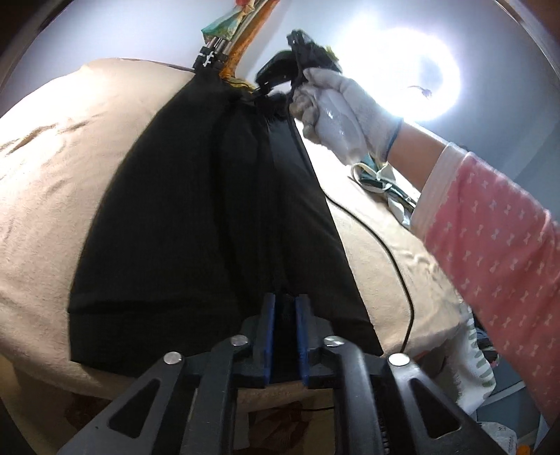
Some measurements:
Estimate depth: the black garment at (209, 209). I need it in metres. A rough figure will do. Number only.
0.16
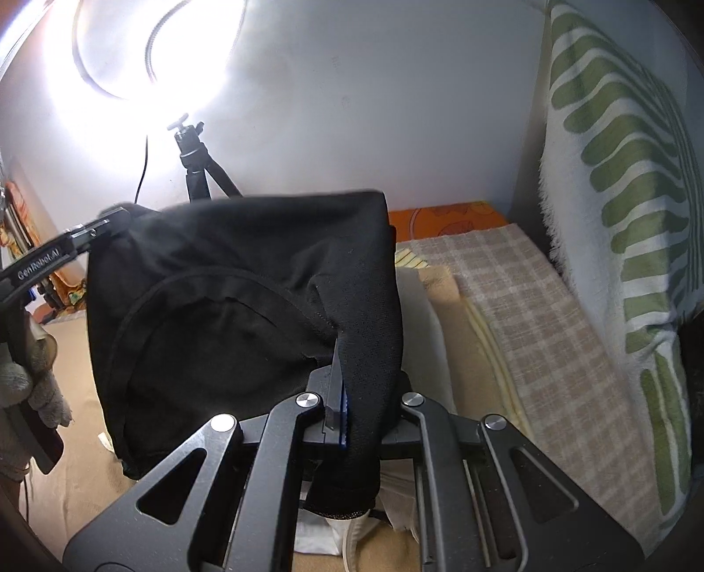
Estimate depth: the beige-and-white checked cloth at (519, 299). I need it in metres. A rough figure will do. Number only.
0.27
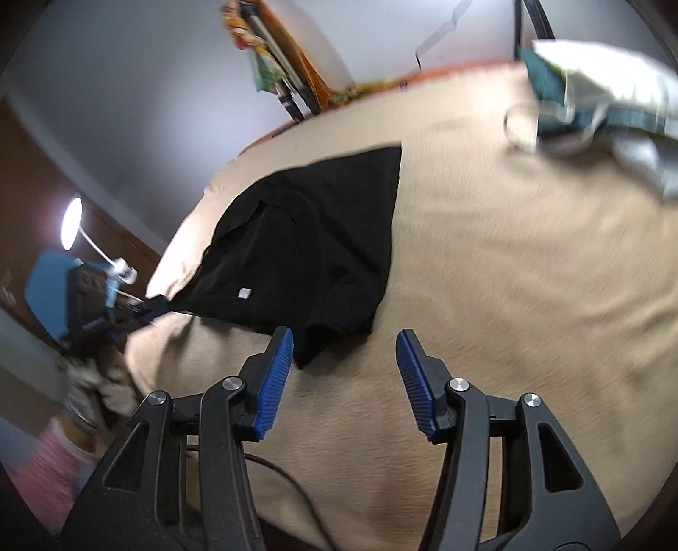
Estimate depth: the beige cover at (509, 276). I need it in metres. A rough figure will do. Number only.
0.13
